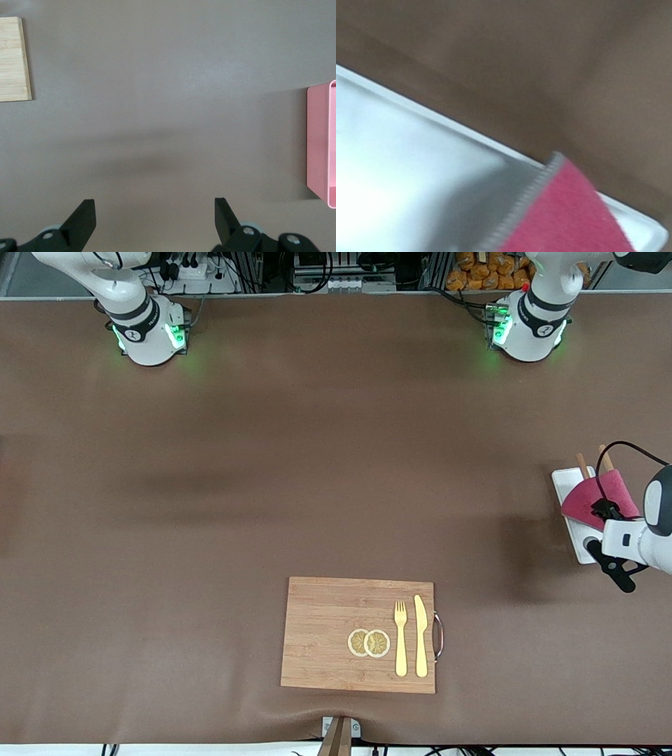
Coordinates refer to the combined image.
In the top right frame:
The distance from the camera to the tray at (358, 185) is 23 centimetres.
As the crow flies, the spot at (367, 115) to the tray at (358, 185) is 4 centimetres.
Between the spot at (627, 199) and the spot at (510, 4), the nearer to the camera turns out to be the spot at (510, 4).
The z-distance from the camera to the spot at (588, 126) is 26 centimetres.
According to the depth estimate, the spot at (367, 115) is 21 centimetres from the camera.
